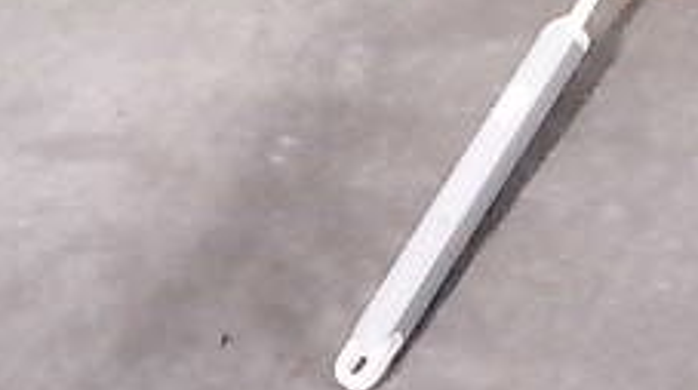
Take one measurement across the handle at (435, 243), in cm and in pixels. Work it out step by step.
Physical span ≈ 16.4 cm
Edge pixels: (348, 385), (579, 12)
Span in pixels = √((579 - 348)² + (385 - 12)²) = 439 px
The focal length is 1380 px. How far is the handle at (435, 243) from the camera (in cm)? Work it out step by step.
Depth = focal length · physical span / span in pixels = 1380 · 16.4 / 439 = 51.6 cm
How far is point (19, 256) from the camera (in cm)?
62.1
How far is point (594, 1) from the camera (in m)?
0.52
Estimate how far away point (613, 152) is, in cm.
49.5
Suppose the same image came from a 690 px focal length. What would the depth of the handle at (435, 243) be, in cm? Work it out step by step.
Depth = focal length · physical span / span in pixels = 690 · 16.4 / 439 = 25.8 cm
